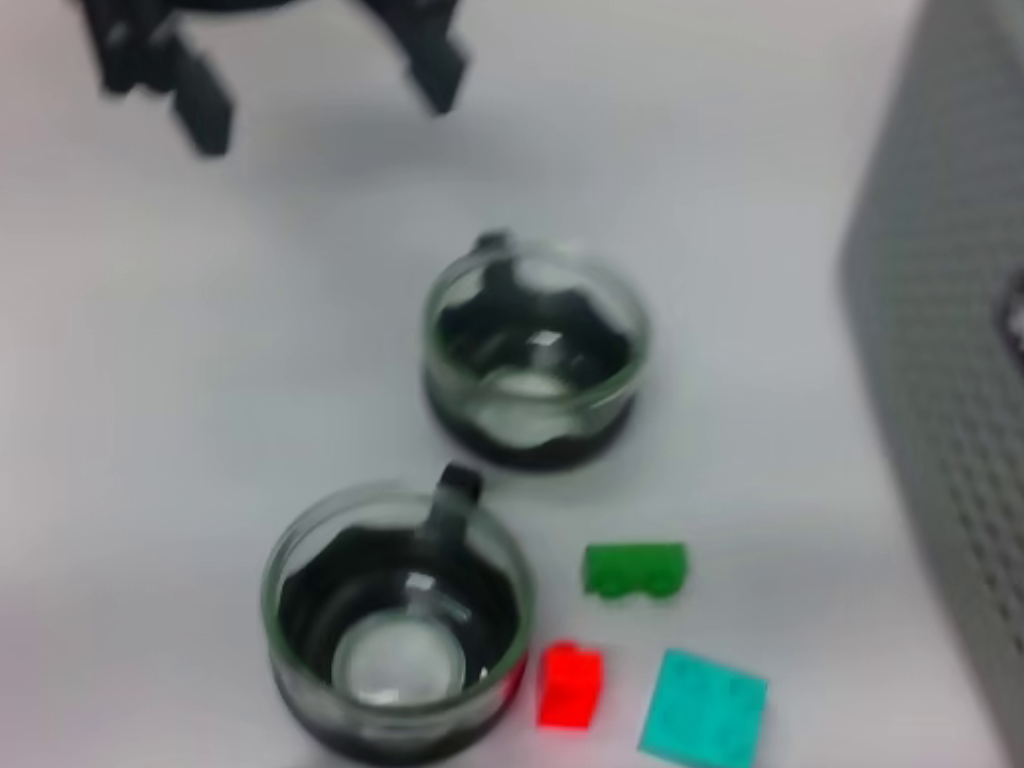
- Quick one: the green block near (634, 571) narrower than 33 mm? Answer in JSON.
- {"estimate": true}
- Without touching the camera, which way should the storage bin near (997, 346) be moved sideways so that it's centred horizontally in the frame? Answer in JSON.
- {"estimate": "left"}
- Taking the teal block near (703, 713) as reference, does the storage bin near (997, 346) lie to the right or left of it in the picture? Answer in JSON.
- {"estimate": "right"}
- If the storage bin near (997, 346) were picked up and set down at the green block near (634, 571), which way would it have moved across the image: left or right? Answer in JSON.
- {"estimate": "left"}
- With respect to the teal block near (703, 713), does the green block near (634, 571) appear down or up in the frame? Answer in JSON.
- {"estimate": "up"}
